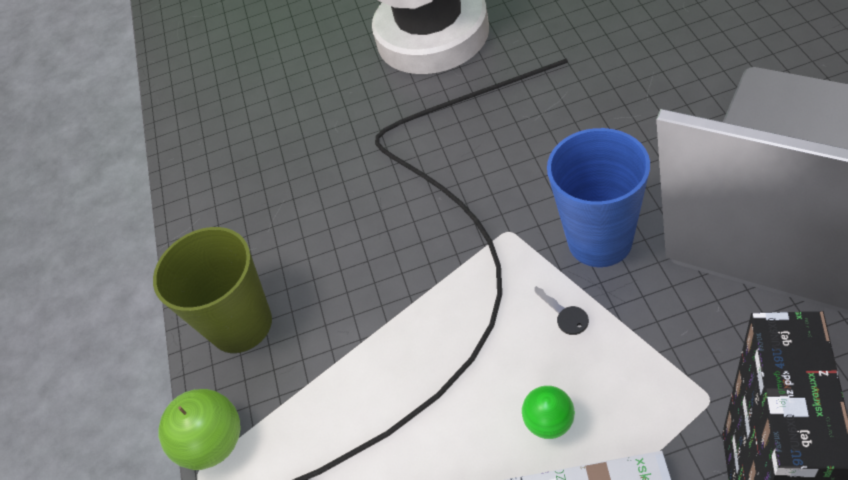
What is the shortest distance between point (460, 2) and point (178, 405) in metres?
0.521

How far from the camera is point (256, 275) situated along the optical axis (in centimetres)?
70.2

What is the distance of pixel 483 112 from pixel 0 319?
60.24 inches

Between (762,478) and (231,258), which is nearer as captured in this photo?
(762,478)

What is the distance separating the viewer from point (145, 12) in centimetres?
108.0

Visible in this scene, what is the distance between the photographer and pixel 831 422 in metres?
0.438

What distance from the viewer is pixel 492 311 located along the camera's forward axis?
713mm

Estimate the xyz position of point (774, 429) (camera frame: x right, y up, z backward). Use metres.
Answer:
(0.184, -0.100, -0.441)

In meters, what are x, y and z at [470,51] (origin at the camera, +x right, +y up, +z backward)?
(0.050, 0.203, -0.902)

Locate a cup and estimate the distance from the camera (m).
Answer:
(599, 178), 0.719 m

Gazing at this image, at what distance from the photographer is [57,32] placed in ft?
8.509

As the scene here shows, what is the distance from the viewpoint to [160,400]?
1728mm

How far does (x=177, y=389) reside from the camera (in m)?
0.730

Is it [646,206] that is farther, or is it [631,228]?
[646,206]

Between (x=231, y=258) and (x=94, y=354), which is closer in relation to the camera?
(x=231, y=258)

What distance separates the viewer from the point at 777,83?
0.796 meters

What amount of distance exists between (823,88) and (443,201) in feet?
1.213

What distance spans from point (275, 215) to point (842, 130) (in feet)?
1.746
